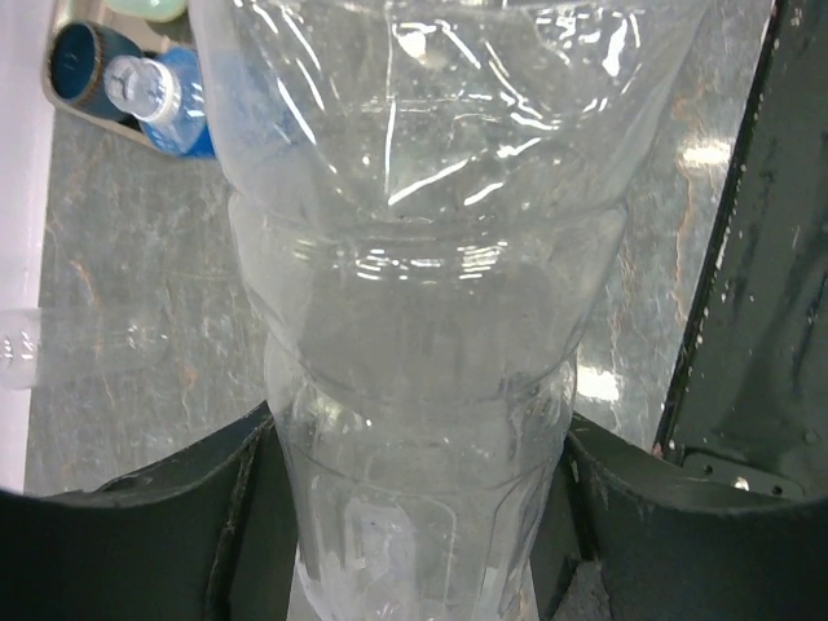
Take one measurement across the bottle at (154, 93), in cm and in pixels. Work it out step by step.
Physical size ≈ 4.8 cm
Endpoints: (148, 58), (165, 151)
Size in pixels = √((165 − 148)² + (151 − 58)²) = 95 px
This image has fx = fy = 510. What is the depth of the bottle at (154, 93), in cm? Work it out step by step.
Distance = focal length × physical size / size in pixels = 510 × 4.8 / 95 = 25.8 cm
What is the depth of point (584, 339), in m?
0.371
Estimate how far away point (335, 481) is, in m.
0.093
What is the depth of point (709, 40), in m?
0.329
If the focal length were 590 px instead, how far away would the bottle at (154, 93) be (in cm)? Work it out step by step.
Distance = focal length × physical size / size in pixels = 590 × 4.8 / 95 = 29.8 cm
